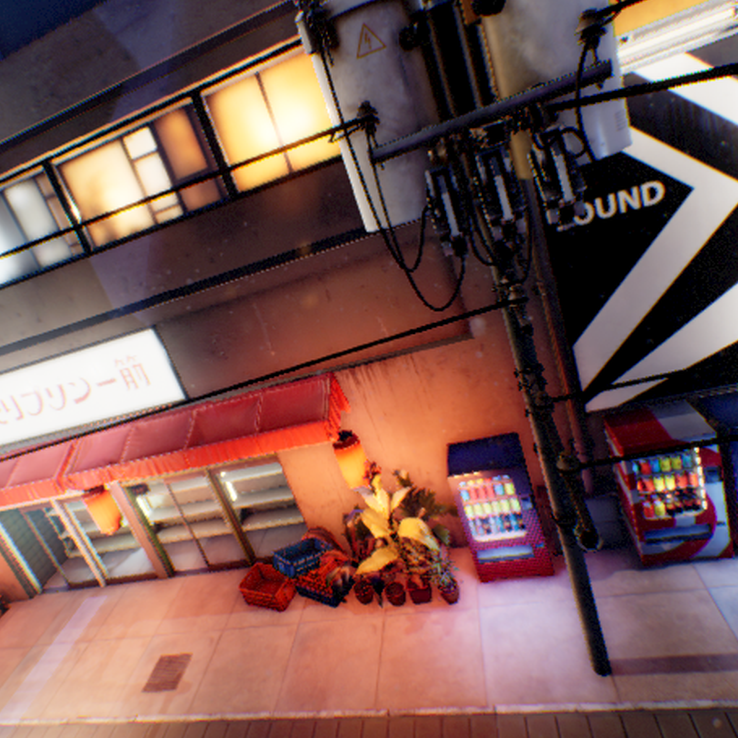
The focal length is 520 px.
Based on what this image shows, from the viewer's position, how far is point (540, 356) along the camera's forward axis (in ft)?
25.9

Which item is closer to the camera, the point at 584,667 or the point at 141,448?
the point at 584,667

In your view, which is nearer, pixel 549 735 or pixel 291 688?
pixel 549 735

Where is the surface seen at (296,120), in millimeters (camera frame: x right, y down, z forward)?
(-1162, -3867, 7821)

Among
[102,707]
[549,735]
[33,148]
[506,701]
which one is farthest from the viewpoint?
[102,707]

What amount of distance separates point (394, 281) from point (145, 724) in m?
7.84

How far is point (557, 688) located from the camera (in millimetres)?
6890

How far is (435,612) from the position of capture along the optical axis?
8.39 metres

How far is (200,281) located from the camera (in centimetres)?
800

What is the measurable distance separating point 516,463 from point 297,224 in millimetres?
4661

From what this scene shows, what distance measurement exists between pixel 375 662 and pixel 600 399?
505 cm

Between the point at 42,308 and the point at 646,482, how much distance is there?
32.5 feet

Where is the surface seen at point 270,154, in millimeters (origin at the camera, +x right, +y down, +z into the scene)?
(-646, -1378, 3221)

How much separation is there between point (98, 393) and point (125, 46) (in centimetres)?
591

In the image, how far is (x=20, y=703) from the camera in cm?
900

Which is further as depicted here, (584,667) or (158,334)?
(158,334)

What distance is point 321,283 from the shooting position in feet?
26.5

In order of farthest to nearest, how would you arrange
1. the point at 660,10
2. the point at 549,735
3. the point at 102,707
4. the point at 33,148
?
the point at 102,707
the point at 33,148
the point at 549,735
the point at 660,10

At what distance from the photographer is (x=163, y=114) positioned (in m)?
7.74

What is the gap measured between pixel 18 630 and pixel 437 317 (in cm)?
1121

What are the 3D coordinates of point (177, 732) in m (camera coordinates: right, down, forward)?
(-2.87, 5.37, 7.68)

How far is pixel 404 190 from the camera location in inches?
153

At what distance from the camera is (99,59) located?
678cm
